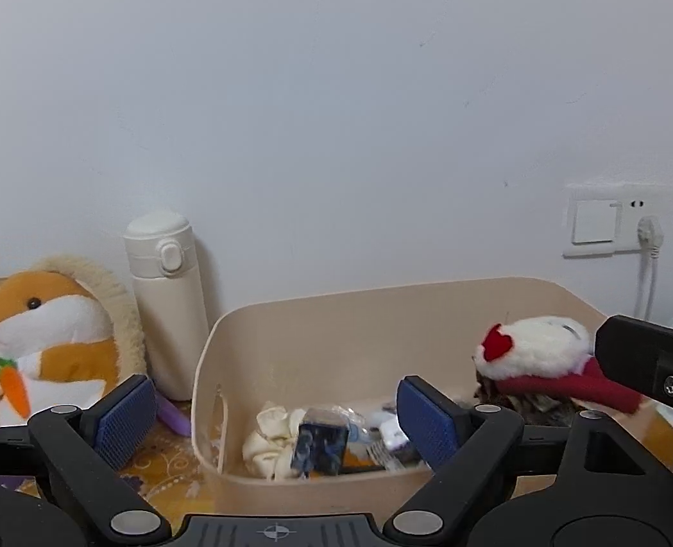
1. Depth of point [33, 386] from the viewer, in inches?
11.7 in
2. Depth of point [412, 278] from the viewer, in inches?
20.3 in
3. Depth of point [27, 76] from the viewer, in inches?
14.7 in
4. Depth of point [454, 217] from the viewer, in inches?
19.7 in
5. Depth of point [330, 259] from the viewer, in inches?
19.4 in
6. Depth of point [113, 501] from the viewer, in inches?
2.4 in
